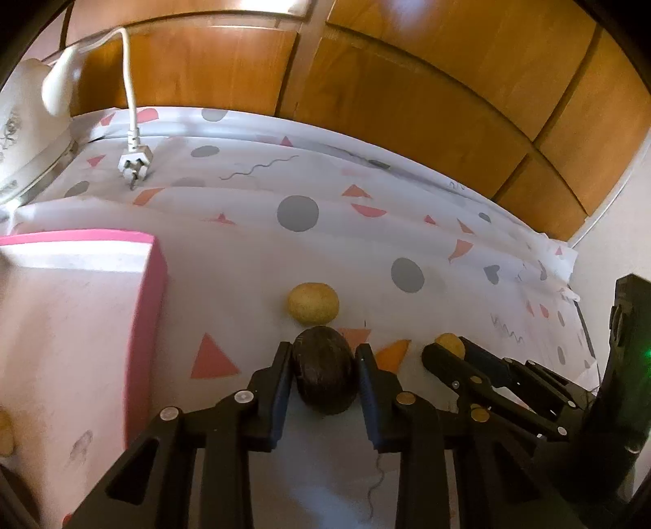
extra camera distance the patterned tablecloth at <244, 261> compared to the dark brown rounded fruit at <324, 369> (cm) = 5.0
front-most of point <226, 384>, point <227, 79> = point <226, 384>
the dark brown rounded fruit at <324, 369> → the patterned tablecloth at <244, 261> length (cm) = 8.7
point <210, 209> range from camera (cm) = 16.5
